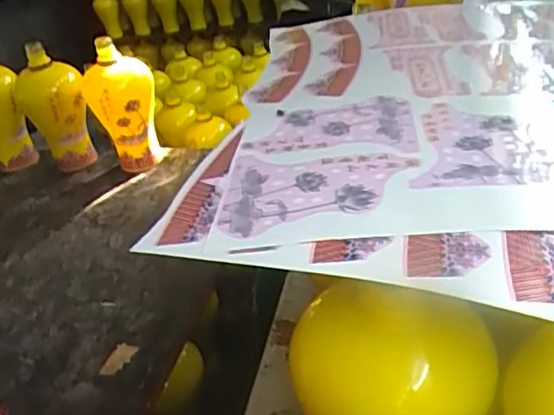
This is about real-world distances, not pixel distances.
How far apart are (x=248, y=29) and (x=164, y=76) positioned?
0.475 metres

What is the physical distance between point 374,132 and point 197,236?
149mm

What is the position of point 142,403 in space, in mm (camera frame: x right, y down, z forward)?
(-136, 198, 597)

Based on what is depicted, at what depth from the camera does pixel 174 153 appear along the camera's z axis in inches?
39.44

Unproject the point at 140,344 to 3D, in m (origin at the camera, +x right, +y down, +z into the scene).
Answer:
(-0.153, 0.153, 0.666)

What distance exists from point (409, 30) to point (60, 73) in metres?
0.541

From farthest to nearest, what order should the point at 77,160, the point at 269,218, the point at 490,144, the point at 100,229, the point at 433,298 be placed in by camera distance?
the point at 77,160
the point at 100,229
the point at 490,144
the point at 269,218
the point at 433,298

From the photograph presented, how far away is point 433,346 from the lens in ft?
0.905

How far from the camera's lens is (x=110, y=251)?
0.829 m

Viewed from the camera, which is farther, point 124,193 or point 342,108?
point 124,193

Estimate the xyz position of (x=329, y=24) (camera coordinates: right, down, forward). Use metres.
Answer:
(0.052, -0.182, 0.590)

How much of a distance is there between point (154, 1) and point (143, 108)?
1.037 meters

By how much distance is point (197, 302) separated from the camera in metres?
0.723

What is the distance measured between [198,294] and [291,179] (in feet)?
1.328

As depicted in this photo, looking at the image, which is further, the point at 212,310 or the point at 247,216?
the point at 212,310

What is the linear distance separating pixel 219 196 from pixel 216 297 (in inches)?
20.79

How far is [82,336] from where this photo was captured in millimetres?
685

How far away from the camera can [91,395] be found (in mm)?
611

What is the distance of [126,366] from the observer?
25.23 inches

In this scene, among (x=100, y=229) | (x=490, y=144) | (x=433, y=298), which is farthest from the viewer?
(x=100, y=229)

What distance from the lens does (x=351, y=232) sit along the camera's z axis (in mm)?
302

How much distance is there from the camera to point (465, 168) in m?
0.342

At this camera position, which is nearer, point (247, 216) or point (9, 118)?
point (247, 216)
